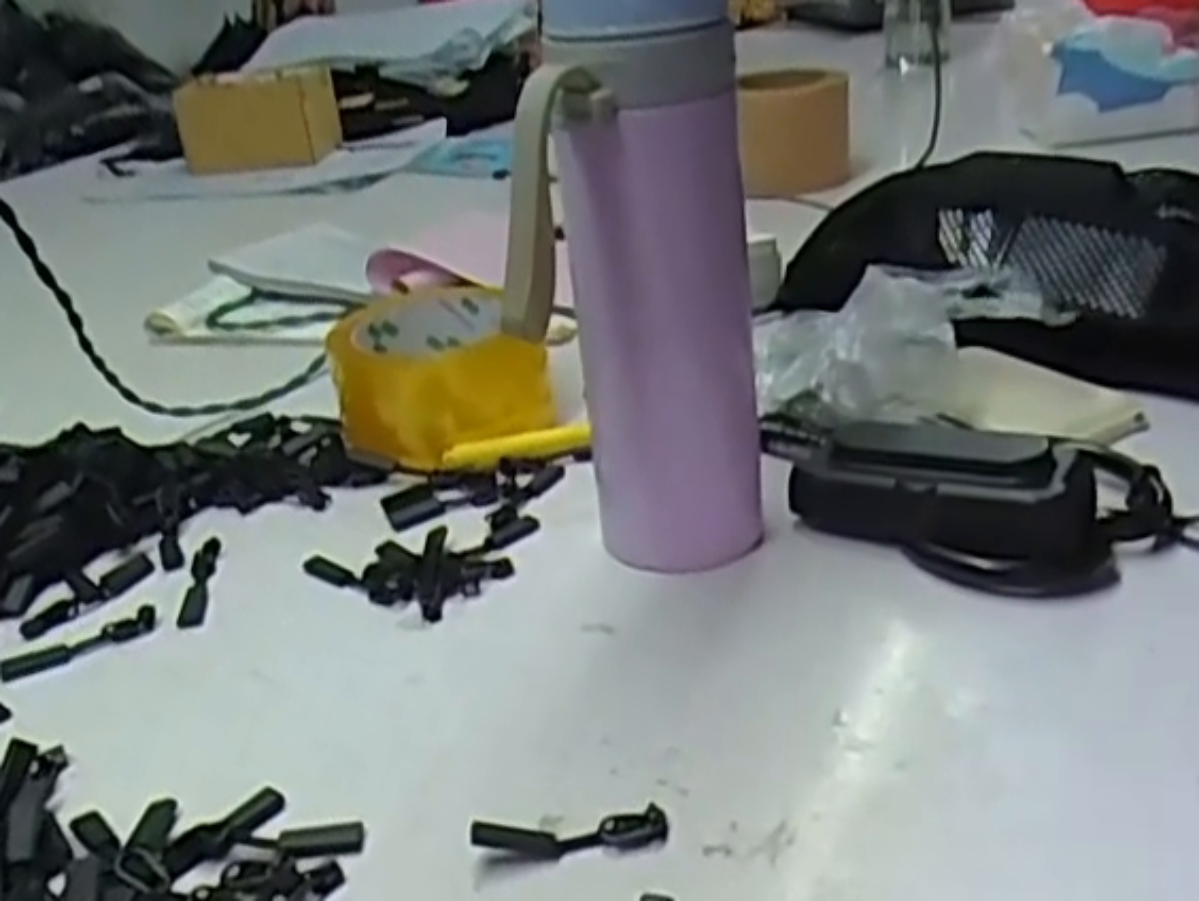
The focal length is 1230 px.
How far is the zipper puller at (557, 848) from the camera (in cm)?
34.2
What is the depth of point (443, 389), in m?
0.57
